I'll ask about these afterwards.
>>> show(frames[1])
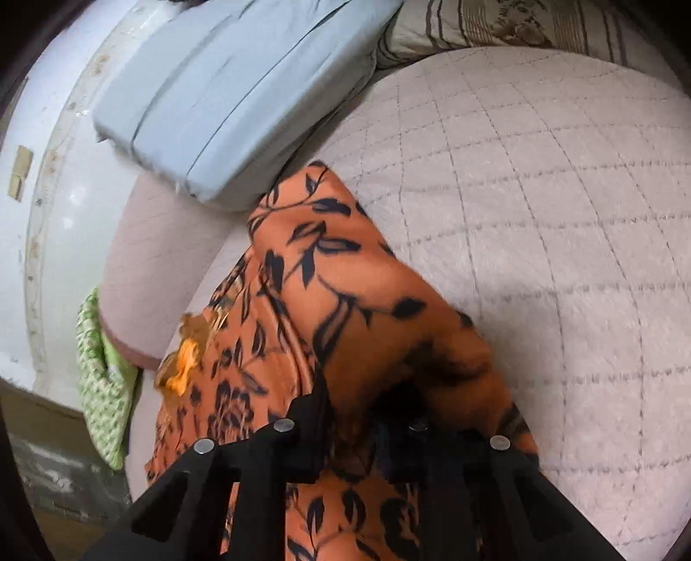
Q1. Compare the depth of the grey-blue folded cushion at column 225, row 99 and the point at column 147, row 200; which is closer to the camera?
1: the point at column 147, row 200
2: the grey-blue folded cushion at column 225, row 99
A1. 2: the grey-blue folded cushion at column 225, row 99

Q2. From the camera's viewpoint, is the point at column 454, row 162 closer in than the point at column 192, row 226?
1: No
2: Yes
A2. 2: Yes

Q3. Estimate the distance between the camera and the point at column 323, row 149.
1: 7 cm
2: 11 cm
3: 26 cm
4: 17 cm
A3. 3: 26 cm

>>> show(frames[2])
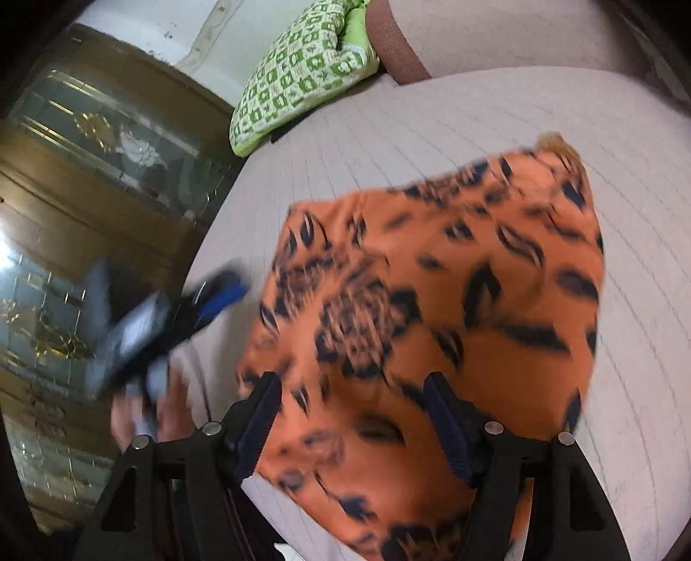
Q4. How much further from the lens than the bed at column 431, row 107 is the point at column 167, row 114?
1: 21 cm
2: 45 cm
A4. 2: 45 cm

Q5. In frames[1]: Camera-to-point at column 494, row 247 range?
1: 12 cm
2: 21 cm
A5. 1: 12 cm

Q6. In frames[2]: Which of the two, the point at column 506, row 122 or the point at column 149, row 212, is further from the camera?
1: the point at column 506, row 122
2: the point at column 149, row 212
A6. 2: the point at column 149, row 212

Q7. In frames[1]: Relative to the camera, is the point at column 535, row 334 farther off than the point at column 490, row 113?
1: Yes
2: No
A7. 2: No

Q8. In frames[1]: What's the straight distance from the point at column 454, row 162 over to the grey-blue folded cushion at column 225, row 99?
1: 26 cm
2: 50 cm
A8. 1: 26 cm

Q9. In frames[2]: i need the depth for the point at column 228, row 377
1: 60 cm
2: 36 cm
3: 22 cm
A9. 2: 36 cm

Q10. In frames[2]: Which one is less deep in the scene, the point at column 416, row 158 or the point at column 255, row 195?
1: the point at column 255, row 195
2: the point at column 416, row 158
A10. 2: the point at column 416, row 158

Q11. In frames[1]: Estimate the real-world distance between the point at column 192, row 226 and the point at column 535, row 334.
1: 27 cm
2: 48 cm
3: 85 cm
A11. 2: 48 cm

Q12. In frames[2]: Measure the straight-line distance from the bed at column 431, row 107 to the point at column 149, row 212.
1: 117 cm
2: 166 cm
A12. 1: 117 cm

